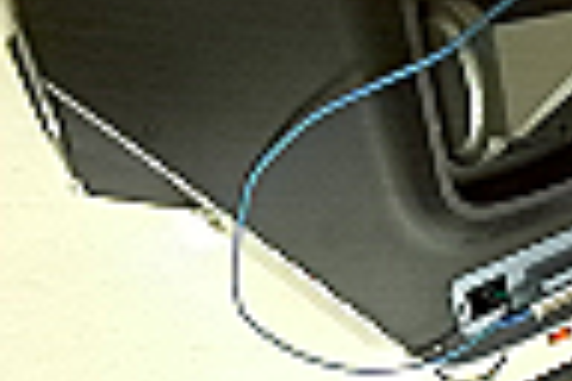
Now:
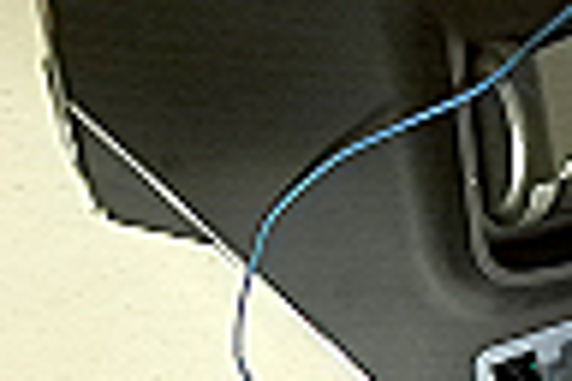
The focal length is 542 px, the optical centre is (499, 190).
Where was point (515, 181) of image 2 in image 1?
[473, 129]
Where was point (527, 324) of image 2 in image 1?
[492, 253]
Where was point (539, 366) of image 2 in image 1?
[508, 287]
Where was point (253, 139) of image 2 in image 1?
[228, 106]
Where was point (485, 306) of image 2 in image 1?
[456, 240]
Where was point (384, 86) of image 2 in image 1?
[345, 49]
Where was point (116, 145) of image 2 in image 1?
[98, 121]
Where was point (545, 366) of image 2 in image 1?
[512, 288]
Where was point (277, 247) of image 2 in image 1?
[262, 202]
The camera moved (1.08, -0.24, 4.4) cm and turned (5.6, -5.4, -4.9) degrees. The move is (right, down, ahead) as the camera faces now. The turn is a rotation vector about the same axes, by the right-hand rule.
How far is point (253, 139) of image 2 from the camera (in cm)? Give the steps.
In image 1: (228, 106)
Lens distortion: small
Without the rotation = (228, 106) rotated by (-5.6, 5.4, 4.9) degrees = (297, 142)
Disparity in x = 297 − 253 = 44 px
Pixels from centre = 297 − 499 = -202 px
Depth = (focal length × move right − pixels from centre × move ahead) / disparity = (542 × 1.08 − (-202) × 4.4) / 44 = (585.36 − (-888.8)) / 44 = 1474.16 / 44 = 33.5 cm
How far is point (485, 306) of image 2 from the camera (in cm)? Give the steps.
In image 1: (456, 240)
Lens distortion: small
Without the rotation = (456, 240) rotated by (-5.6, 5.4, 4.9) degrees = (500, 292)
Disparity in x = 500 − 485 = 15 px
Pixels from centre = 500 − 499 = 1 px
Depth = (focal length × move right − pixels from centre × move ahead) / disparity = (542 × 1.08 − 1 × 4.4) / 15 = (585.36 − 4.4) / 15 = 580.96 / 15 = 38.7 cm
